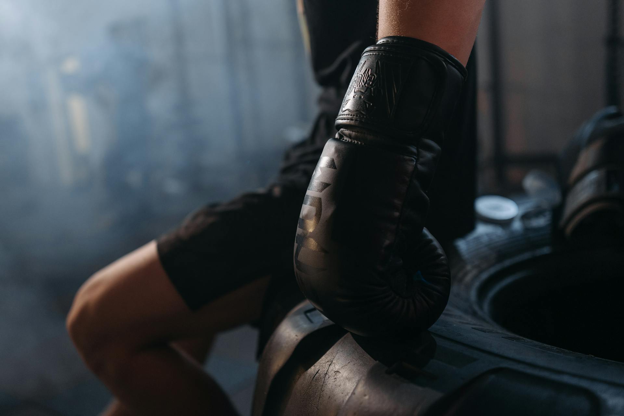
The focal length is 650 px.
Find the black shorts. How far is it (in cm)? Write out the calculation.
Location: (277, 211)
Edges: (167, 273), (474, 144)
Size in the image = sqrt((474 - 167)**2 + (273 - 144)**2) = 333 px
Real size ~ 42.7 cm
Distance from the camera = focal length * real size / size in the image = 650 * 42.7 / 333 = 83.3 cm
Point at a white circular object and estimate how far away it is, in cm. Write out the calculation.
Location: (495, 208)
Edges: (474, 205), (517, 212)
Size in the image = sqrt((517 - 474)**2 + (212 - 205)**2) = 44 px
Real size ~ 7.5 cm
Distance from the camera = focal length * real size / size in the image = 650 * 7.5 / 44 = 110.8 cm
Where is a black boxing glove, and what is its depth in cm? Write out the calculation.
Location: (381, 196)
Edges: (358, 333), (406, 39)
Size in the image = sqrt((406 - 358)**2 + (333 - 39)**2) = 298 px
Real size ~ 27.5 cm
Distance from the camera = focal length * real size / size in the image = 650 * 27.5 / 298 = 60.0 cm
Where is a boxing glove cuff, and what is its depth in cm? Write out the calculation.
Location: (402, 91)
Edges: (335, 119), (460, 63)
Size in the image = sqrt((460 - 335)**2 + (119 - 63)**2) = 137 px
Real size ~ 12.5 cm
Distance from the camera = focal length * real size / size in the image = 650 * 12.5 / 137 = 59.3 cm
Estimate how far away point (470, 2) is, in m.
0.608
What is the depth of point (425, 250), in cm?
65.4
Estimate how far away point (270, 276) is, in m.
0.854
